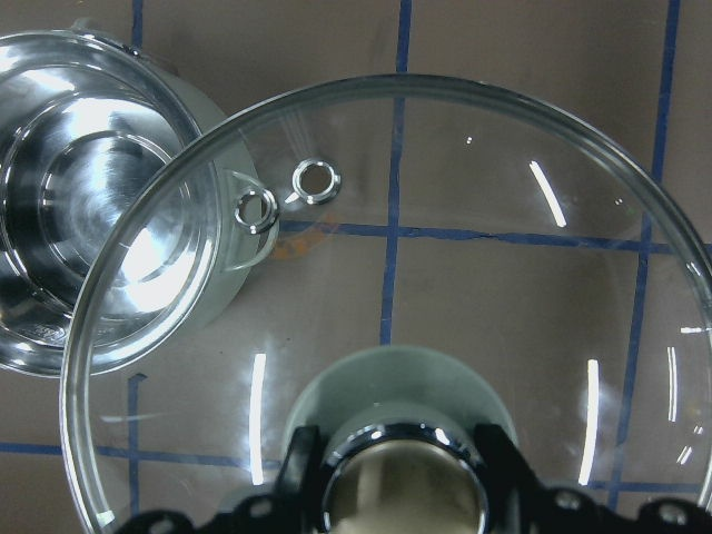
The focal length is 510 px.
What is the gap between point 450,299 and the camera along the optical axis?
48.5 cm

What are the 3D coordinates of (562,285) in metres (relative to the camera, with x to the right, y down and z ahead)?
(0.186, 0.020, 0.480)

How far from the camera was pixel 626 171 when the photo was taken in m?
0.185

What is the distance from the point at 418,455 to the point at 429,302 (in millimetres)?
362

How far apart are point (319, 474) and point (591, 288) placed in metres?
0.416

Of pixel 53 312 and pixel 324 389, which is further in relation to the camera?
pixel 53 312

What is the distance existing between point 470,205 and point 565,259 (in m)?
0.103

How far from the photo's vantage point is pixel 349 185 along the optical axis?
47.3cm

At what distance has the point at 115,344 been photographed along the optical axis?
367 millimetres

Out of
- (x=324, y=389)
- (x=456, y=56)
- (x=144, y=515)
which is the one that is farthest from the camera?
(x=456, y=56)

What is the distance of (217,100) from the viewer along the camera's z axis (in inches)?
18.52

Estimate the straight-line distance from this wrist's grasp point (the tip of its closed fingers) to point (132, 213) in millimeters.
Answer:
126

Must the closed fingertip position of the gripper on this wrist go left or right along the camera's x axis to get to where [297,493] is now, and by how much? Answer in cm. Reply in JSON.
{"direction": "left", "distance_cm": 2.6}

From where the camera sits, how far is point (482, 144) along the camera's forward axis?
1.503 ft

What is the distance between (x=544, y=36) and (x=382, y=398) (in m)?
0.420

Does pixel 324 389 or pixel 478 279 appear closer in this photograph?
pixel 324 389

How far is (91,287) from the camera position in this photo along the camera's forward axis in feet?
0.612

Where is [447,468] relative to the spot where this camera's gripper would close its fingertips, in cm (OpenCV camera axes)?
(1.0, -1.0, -3.3)

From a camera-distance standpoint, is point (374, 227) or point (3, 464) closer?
point (374, 227)

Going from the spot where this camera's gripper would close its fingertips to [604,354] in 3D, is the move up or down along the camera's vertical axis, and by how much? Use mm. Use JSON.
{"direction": "down", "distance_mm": 26}

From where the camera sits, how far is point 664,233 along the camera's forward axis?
0.188 meters

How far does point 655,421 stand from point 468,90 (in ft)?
1.460

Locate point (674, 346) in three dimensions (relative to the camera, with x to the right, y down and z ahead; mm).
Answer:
(295, 78, 484)

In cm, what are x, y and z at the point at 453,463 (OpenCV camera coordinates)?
(2.2, 4.9, 12.7)

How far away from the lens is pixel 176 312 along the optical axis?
1.187 ft

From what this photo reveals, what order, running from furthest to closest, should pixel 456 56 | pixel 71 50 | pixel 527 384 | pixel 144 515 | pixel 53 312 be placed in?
pixel 527 384 → pixel 456 56 → pixel 53 312 → pixel 71 50 → pixel 144 515

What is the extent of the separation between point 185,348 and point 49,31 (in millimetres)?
286
